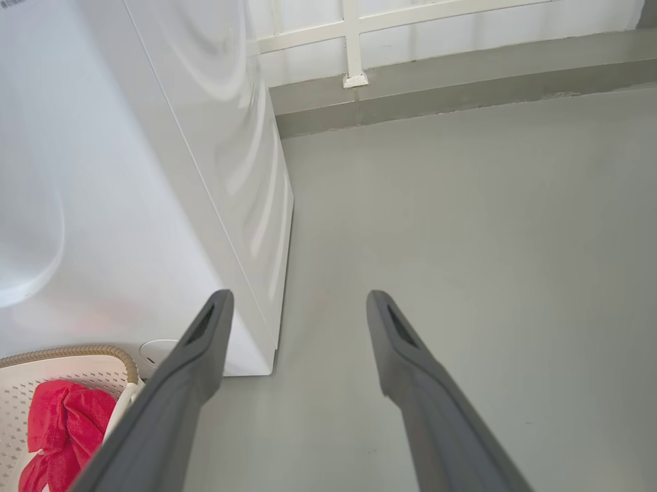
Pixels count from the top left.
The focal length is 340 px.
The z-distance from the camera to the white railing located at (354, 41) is 1060 mm.
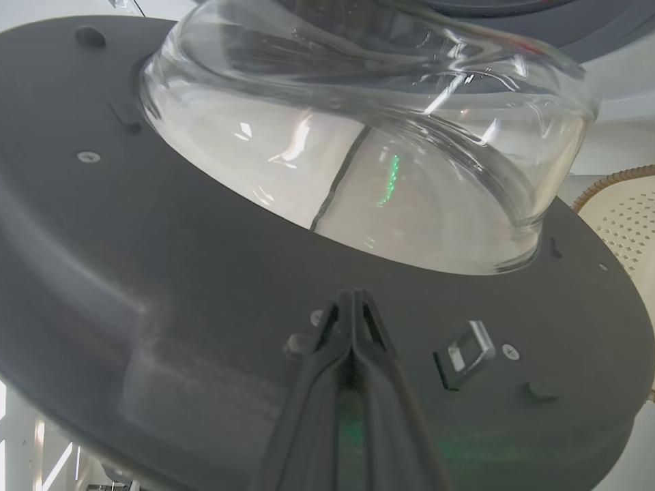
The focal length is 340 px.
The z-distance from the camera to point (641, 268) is 448 mm.
